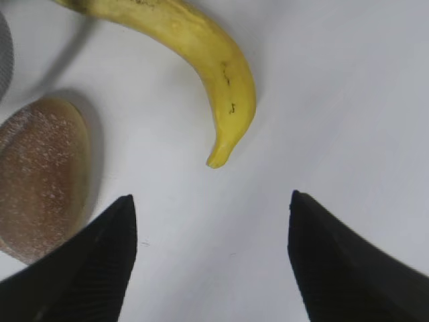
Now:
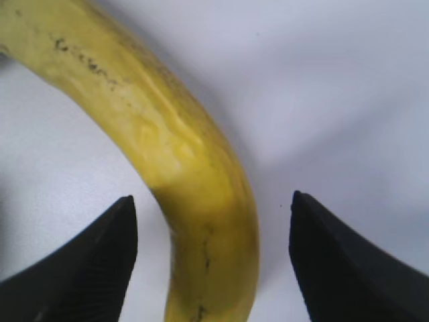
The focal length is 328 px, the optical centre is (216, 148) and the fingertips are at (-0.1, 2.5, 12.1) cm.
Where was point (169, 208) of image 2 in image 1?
[199, 63]
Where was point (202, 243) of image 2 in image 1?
[222, 72]
